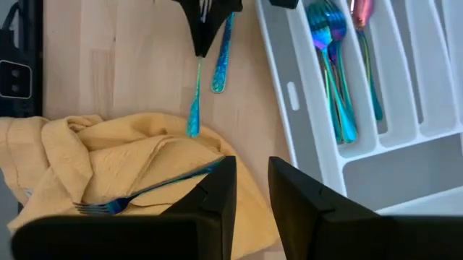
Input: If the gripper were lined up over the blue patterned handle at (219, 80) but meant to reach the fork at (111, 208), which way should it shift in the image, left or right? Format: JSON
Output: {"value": "left"}
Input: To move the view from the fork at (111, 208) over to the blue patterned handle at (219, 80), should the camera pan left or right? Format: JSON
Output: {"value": "right"}
